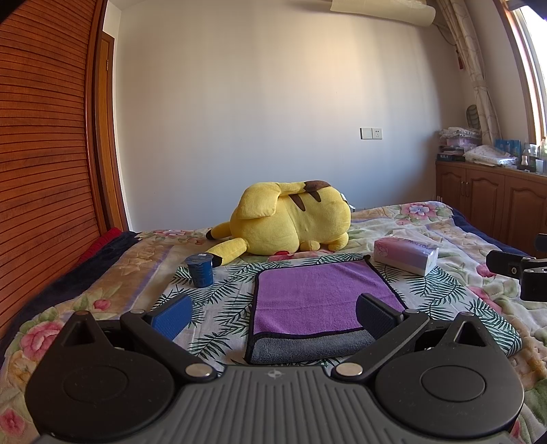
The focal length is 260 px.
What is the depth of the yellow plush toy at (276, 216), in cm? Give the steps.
Physical size ≈ 21.5 cm
Edges: (272, 182), (281, 250)
Size in the image = sqrt((281 - 272)^2 + (250 - 182)^2) = 69 px
Distance from the camera = focal length * physical size / size in the image = 260 * 21.5 / 69 = 81.0 cm
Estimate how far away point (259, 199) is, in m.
0.744
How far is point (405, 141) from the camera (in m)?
1.673
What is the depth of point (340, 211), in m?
0.775
